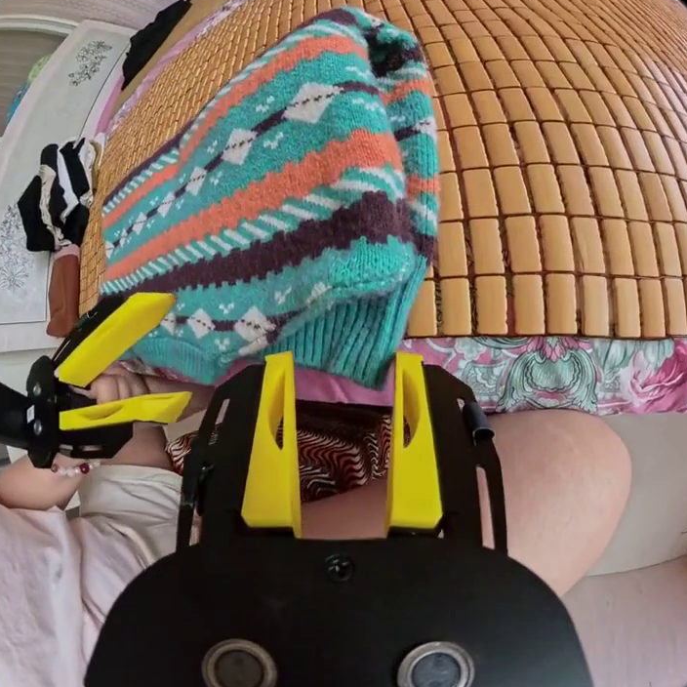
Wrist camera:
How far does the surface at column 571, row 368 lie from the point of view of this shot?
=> 168 mm
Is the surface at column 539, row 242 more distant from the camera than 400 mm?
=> no
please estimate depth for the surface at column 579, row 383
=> 167 mm
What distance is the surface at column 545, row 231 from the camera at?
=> 166 mm
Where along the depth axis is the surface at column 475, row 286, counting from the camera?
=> 194 mm
